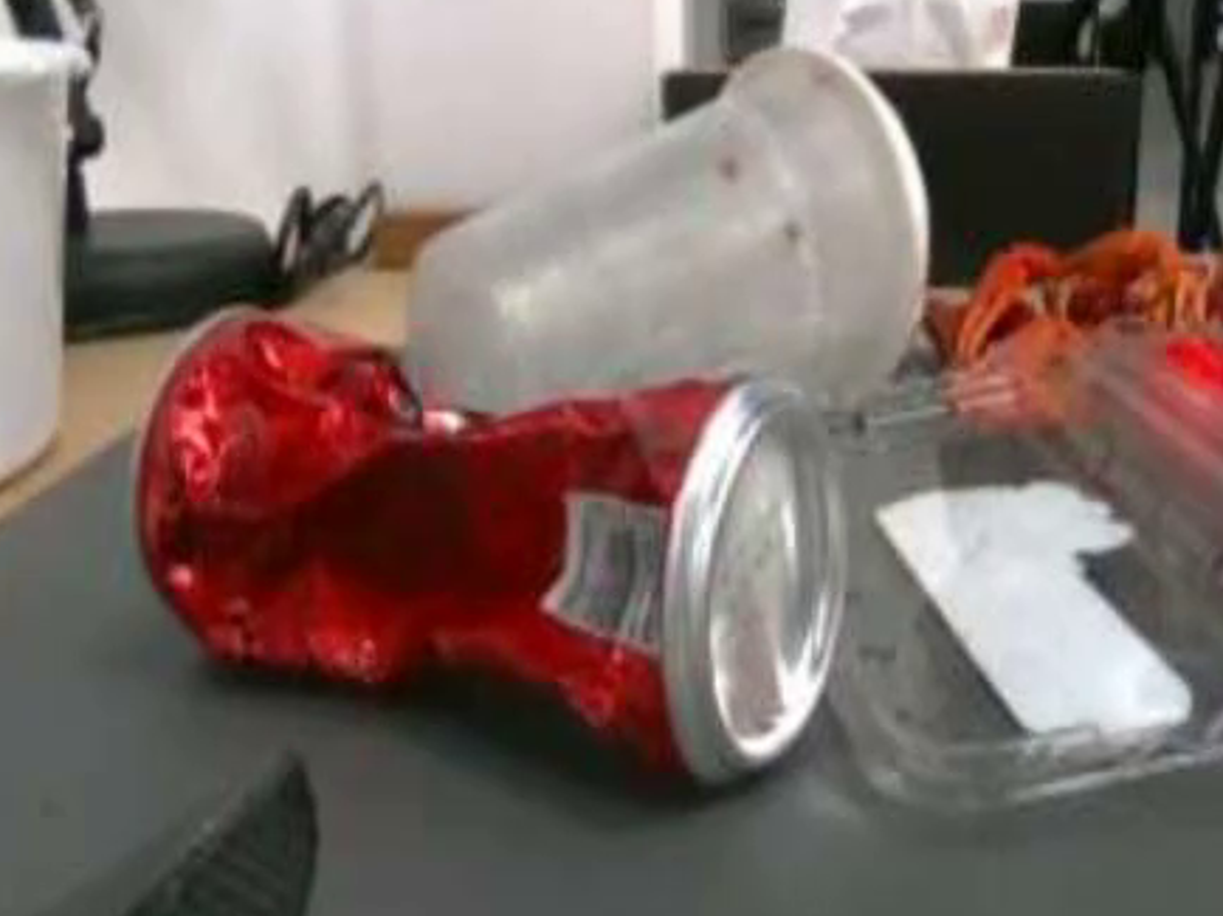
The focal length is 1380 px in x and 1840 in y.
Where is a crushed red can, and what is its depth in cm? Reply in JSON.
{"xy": [635, 553], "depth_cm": 23.3}
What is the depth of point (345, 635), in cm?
26.7
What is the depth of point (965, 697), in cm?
27.0
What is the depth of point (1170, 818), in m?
0.230
